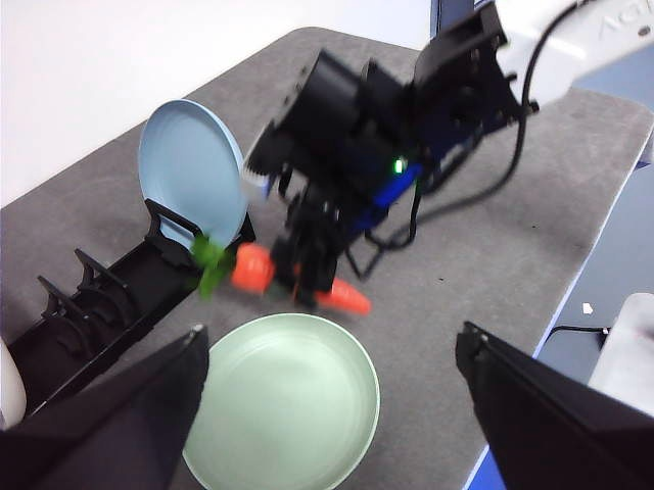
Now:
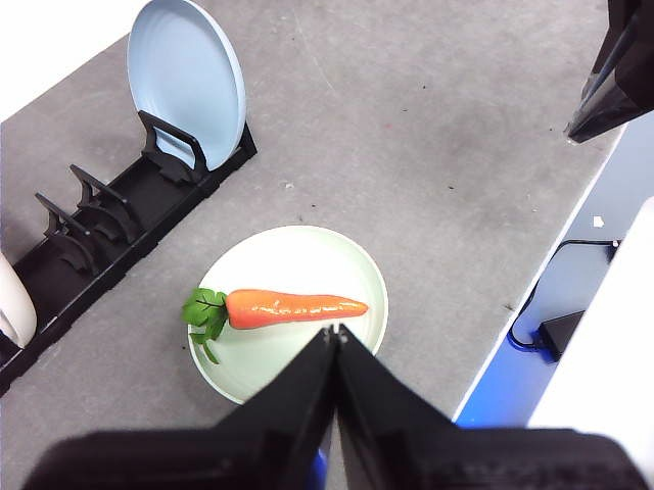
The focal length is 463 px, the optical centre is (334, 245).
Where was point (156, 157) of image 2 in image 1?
[159, 242]
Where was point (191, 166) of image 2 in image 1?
[192, 252]
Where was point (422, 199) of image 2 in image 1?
[413, 290]
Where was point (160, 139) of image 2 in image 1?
[164, 225]
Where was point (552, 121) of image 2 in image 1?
[535, 219]
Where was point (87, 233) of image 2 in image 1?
[85, 316]
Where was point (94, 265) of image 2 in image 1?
[88, 349]
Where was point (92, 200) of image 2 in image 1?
[92, 283]
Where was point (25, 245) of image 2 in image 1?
[21, 326]
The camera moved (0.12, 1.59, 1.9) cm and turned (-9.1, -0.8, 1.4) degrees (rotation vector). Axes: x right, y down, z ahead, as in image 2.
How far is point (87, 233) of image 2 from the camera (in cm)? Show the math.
Match in image 1: (85, 316)
Lens distortion: small
Without the rotation = (85, 316) rotated by (9.1, 0.8, -1.4) degrees = (97, 248)
Disparity in y = 248 - 233 = 15 px
Pixels from centre = 248 - 245 = 3 px
Depth = (focal length * move down - pixels from centre * move ahead) / disparity = (463 * 1.59 - 3 * 1.9) / 15 = (736.17 - 5.7) / 15 = 730.47 / 15 = 48.7 cm
